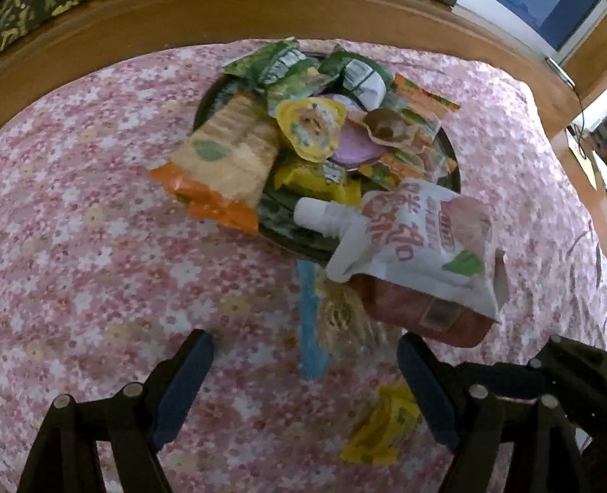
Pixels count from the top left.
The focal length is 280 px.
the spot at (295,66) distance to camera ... 137mm.
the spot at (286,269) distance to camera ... 132mm.
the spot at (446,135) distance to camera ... 178mm.
